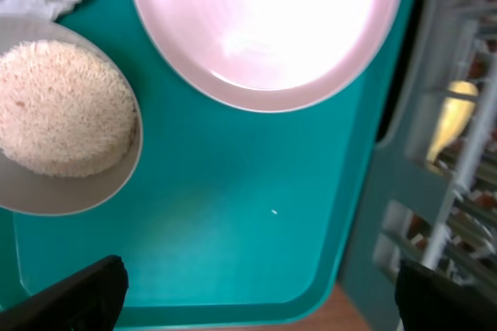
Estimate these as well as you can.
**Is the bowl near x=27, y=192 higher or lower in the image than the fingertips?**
Higher

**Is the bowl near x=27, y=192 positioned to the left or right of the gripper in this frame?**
Left

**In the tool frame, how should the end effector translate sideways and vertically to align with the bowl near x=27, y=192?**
160 millimetres to the left, then 33 millimetres down

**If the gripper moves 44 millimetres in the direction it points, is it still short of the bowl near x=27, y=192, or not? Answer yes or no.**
Yes

